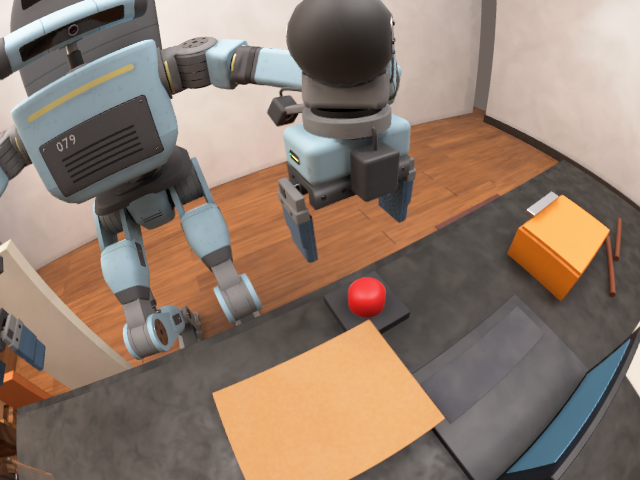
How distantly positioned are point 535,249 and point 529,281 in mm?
63

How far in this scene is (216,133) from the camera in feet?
6.732

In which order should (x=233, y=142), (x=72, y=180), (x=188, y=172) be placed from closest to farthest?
(x=72, y=180)
(x=188, y=172)
(x=233, y=142)

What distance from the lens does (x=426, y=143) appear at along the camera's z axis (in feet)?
8.423

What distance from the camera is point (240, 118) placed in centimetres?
207.2

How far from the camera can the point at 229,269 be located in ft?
2.922

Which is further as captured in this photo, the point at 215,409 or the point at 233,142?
the point at 233,142

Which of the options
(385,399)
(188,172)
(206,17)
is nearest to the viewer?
(385,399)

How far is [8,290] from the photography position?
459mm

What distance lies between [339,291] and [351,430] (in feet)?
0.764

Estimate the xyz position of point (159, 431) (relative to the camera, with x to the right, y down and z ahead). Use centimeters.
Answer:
(-23.3, 27.8, 32.3)

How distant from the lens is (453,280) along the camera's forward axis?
48.2cm

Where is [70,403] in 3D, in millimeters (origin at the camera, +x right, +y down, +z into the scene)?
(-446, 292, 336)

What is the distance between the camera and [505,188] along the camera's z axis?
1.969m

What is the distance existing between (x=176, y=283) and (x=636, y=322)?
192.6 centimetres

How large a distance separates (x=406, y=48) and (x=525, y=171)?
1569mm

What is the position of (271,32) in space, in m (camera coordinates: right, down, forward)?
(-0.351, -1.500, 1.755)

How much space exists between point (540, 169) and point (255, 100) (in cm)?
256.8

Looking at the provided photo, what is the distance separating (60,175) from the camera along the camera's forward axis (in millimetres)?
491

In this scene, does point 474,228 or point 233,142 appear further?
point 233,142

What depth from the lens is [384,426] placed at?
266 mm

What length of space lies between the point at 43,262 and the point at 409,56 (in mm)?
3863

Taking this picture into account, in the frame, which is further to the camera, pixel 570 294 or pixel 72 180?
pixel 72 180
